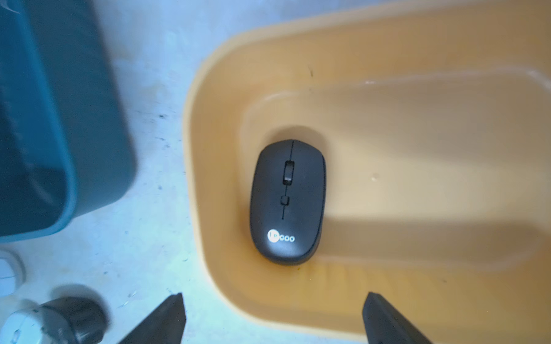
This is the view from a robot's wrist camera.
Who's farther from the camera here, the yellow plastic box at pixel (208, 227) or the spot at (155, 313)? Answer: That would be the yellow plastic box at pixel (208, 227).
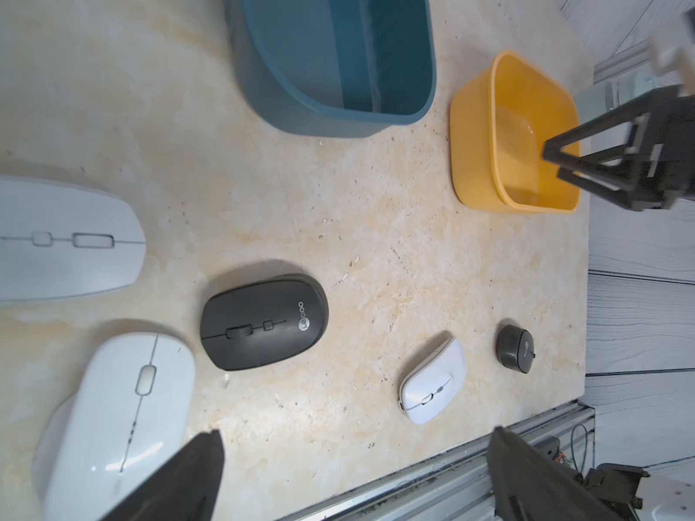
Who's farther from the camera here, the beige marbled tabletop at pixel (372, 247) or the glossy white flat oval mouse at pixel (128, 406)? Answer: That would be the beige marbled tabletop.
